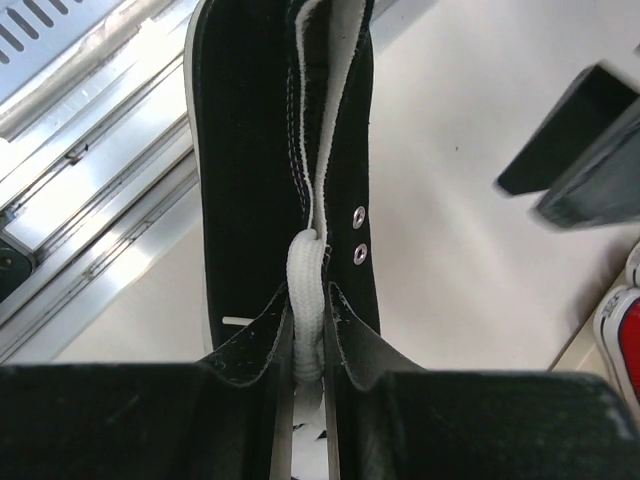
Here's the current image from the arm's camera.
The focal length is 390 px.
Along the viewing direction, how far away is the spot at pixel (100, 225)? roughly 26.3 centimeters
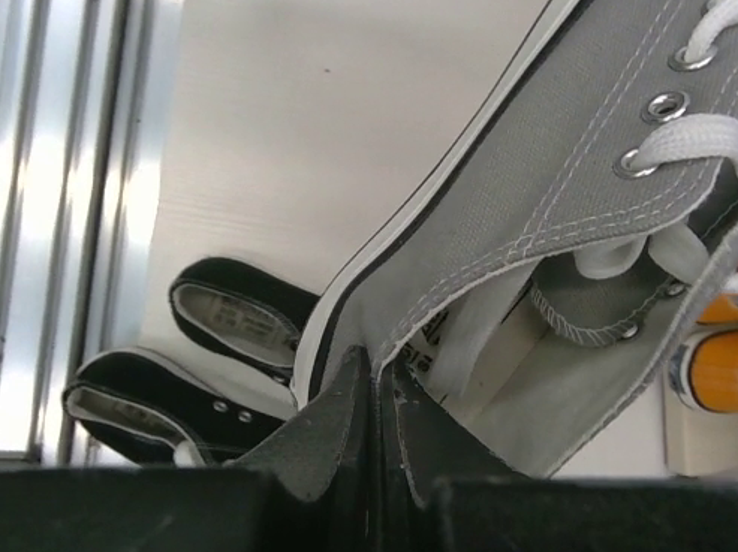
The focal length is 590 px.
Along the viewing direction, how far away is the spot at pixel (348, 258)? roughly 43.6 centimeters
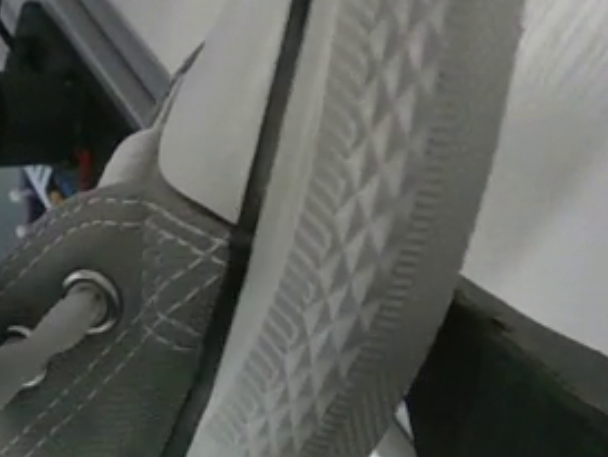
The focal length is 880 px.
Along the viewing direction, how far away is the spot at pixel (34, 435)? roughly 13.3 centimeters
